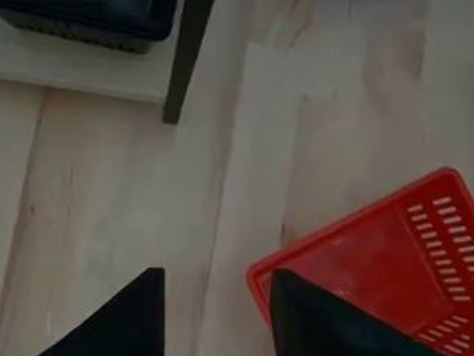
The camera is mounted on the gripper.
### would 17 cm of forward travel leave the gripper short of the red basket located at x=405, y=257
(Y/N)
Y

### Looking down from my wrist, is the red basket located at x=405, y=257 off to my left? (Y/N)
N

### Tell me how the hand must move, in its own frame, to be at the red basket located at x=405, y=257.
right by 15.5 cm, down by 9.4 cm, forward by 21.8 cm

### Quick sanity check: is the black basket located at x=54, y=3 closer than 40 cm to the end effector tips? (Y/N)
Y

